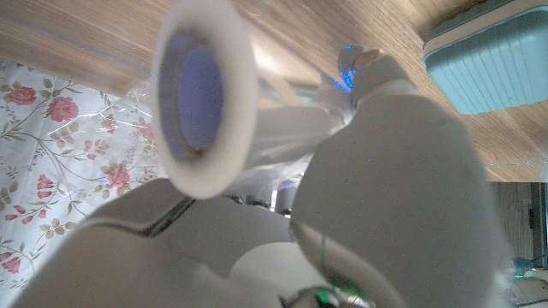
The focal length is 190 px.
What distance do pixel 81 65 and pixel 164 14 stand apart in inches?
12.86

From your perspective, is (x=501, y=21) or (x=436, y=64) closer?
(x=501, y=21)

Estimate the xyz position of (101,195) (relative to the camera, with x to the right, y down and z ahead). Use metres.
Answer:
(-0.529, 0.097, 0.572)

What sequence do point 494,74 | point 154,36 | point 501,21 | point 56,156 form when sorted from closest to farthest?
point 501,21, point 494,74, point 154,36, point 56,156

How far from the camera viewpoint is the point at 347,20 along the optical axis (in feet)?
0.670

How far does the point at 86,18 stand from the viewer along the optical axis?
0.272m

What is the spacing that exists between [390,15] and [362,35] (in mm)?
31

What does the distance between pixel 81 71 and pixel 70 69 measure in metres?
0.029

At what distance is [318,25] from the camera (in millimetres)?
215

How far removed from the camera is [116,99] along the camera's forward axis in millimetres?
576

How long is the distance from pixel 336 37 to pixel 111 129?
67.7 centimetres

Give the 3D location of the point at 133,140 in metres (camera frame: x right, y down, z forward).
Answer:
(-0.459, -0.059, 0.606)

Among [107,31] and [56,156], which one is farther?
[56,156]

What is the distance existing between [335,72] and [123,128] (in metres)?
0.647

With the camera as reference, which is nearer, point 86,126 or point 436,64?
point 436,64

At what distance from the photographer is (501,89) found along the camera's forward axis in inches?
7.30

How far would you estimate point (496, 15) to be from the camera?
0.150m

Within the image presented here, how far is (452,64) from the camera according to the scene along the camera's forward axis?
17.2 cm

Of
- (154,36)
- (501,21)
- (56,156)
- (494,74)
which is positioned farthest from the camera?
(56,156)

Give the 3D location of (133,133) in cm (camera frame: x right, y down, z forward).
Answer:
(-45.9, -7.9, 60.6)

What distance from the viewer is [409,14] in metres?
0.184

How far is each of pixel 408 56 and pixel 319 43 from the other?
0.356 feet

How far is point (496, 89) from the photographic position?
0.613 feet
